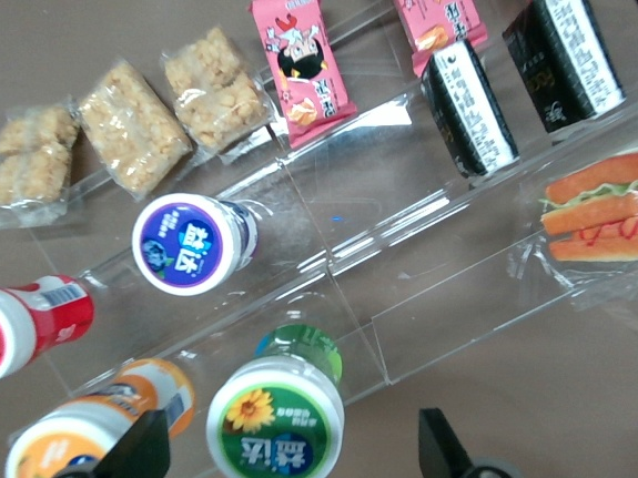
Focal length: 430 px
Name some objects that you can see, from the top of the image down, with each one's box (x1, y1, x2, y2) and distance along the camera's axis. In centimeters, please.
- pink snack packet: [250, 0, 356, 148], 31.5 cm
- black snack packet: [533, 0, 625, 119], 22.7 cm
- black snack packet: [503, 3, 581, 133], 24.9 cm
- black snack packet: [422, 41, 518, 177], 23.5 cm
- blue-lidded white bottle: [132, 193, 257, 296], 22.4 cm

